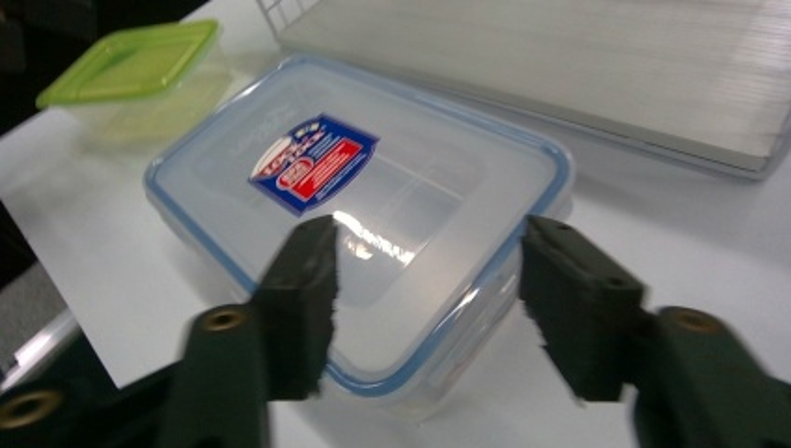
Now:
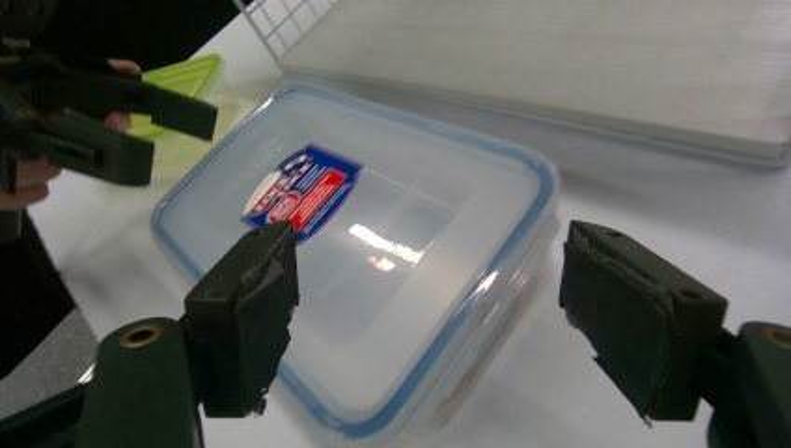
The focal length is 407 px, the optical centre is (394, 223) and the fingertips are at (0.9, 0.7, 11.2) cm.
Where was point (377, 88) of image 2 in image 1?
[380, 72]
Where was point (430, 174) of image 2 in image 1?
[445, 154]
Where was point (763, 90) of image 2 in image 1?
[749, 108]
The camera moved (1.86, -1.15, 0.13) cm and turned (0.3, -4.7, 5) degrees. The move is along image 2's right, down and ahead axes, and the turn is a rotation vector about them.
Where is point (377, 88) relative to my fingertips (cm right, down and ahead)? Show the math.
Same point in image 1: (380, 72)
Lens distortion: small
With the camera's turn undone = (380, 72) rotated by (-0.3, 4.7, -5) degrees = (400, 75)
Shift in x = 400 - 377 = 23 px
Pixels from centre = 400 - 394 = 6 px
Depth = (focal length · move right - pixels from centre · move ahead) / shift = (407 · 1.86 - 6 · 0.13) / 23 = (757.02 - 0.78) / 23 = 756.24 / 23 = 32.9 cm
Right of the camera = (x - centre x) · depth / focal length = (377 - 394) · 32.9 / 407 = -1.4 cm
Down from the camera = (y - centre y) · depth / focal length = (88 - 223) · 32.9 / 407 = -10.9 cm
Offset = (right, down, depth) - fingertips = (-1.4, -10.9, 32.9) - (0.9, 0.7, 11.2) = (-2.3, -11.6, 21.7) cm
Is that point where the fingertips would close? no
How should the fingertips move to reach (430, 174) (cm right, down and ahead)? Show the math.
Same point in image 1: (445, 154)
Lens distortion: small
With the camera's turn undone = (445, 154) rotated by (-0.3, 4.7, -5) degrees = (473, 150)
Shift in x = 473 - 430 = 43 px
Pixels from centre = 473 - 394 = 79 px
Depth = (focal length · move right - pixels from centre · move ahead) / shift = (407 · 1.86 - 79 · 0.13) / 43 = (757.02 - 10.27) / 43 = 746.75 / 43 = 17.4 cm
Right of the camera = (x - centre x) · depth / focal length = (430 - 394) · 17.4 / 407 = 1.5 cm
Down from the camera = (y - centre y) · depth / focal length = (174 - 223) · 17.4 / 407 = -2.1 cm
Offset = (right, down, depth) - fingertips = (1.5, -2.1, 17.4) - (0.9, 0.7, 11.2) = (0.6, -2.8, 6.2) cm
Is that point where the fingertips would close? no
